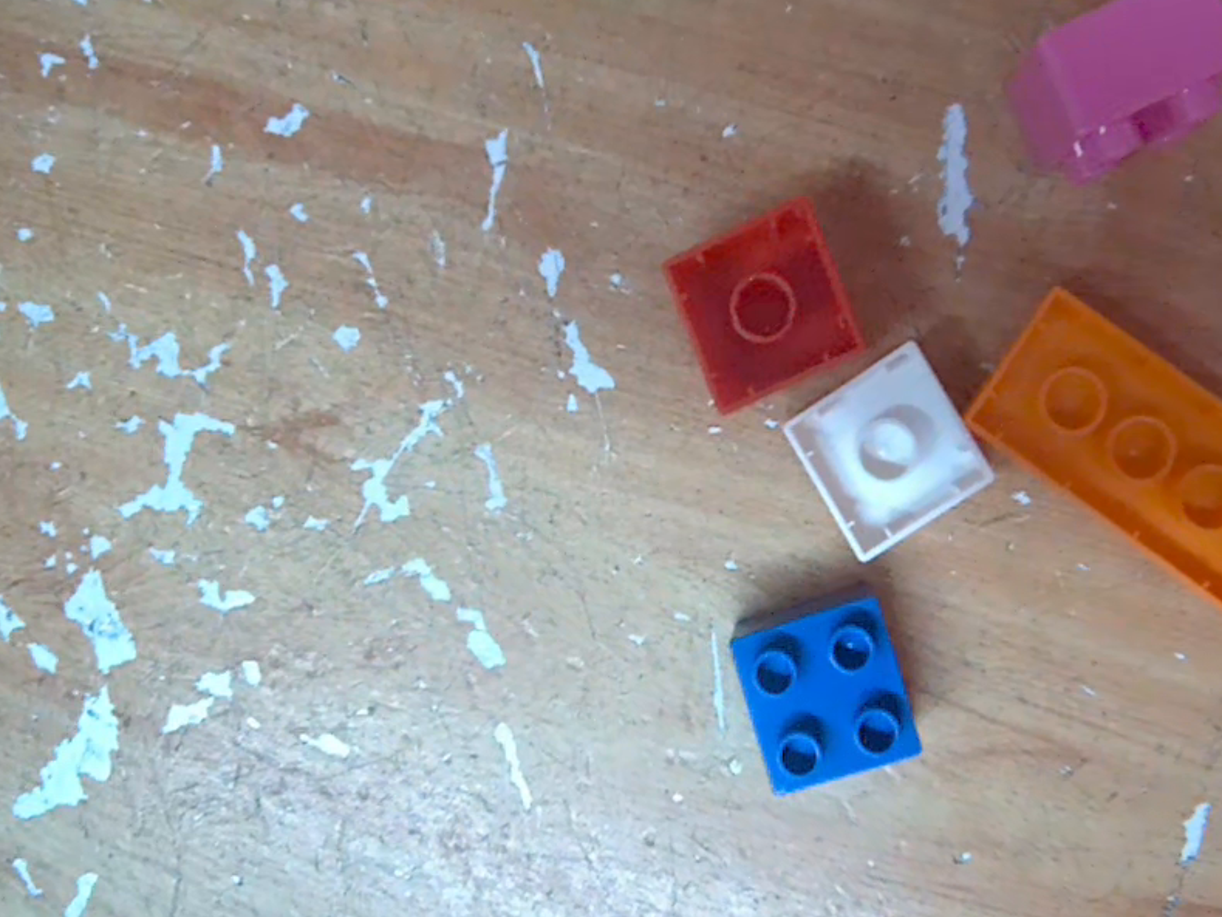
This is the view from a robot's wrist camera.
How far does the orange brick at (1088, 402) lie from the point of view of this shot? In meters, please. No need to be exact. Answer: 0.21 m
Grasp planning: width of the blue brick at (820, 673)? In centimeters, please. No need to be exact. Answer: 3 cm
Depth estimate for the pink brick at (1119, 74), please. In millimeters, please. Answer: 191 mm
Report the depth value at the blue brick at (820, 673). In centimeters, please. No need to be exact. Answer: 21 cm
